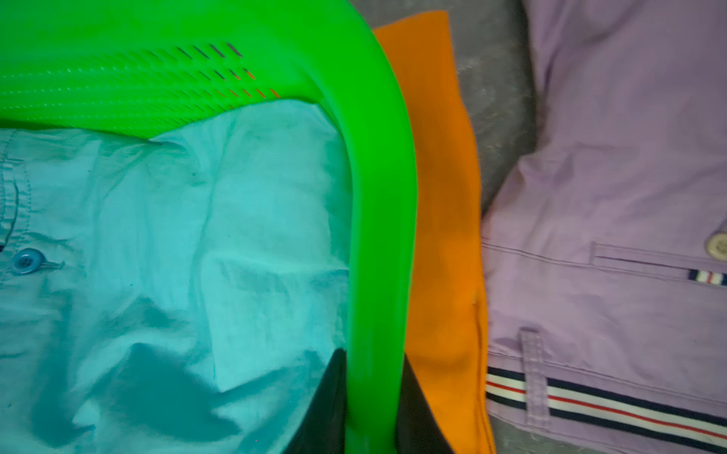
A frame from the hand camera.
From where the picture was taken, the spot at (113, 52) is about 9.6 cm away.
The spot at (103, 181) lies at roughly 16.8 cm from the camera.
Along the camera's viewing axis, the spot at (622, 115) is 15.1 cm out.
The range from the camera to the spot at (640, 129) is 15.1 cm.
